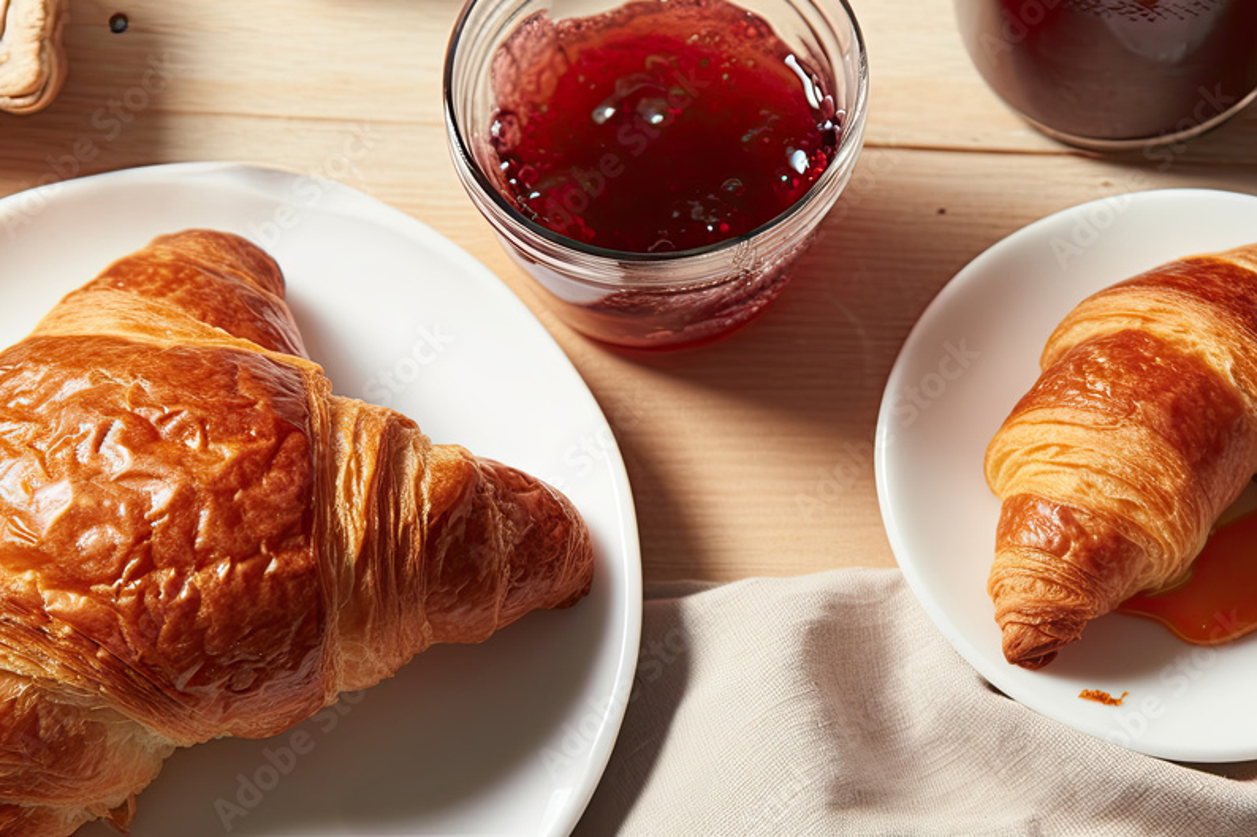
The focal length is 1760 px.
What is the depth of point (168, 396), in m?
0.358
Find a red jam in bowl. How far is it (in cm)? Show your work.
Position in the image: (660, 160)
Opposite edges: (610, 11), (721, 334)
Apparent size = √((721 - 610)² + (334 - 11)²) = 342 px
Real size ≈ 7.9 cm
Depth = focal length × real size / apparent size = 1760 × 7.9 / 342 = 40.7 cm
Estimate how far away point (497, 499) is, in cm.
38.0
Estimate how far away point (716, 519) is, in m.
0.426
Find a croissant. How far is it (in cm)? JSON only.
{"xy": [1154, 431], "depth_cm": 38.2}
